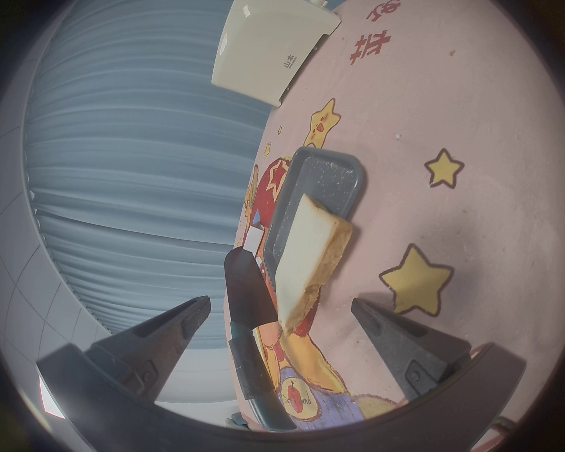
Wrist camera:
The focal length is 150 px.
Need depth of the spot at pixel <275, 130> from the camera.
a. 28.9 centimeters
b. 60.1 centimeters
a
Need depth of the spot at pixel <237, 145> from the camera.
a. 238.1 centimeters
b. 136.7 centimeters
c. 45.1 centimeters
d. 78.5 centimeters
d
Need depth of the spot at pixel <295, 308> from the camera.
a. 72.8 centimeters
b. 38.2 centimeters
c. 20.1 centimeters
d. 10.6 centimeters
d
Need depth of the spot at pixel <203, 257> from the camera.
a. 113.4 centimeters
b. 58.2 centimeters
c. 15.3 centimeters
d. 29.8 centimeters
a
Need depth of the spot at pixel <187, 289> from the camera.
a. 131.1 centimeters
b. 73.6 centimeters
a
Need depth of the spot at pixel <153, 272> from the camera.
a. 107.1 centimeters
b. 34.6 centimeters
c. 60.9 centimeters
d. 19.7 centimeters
a
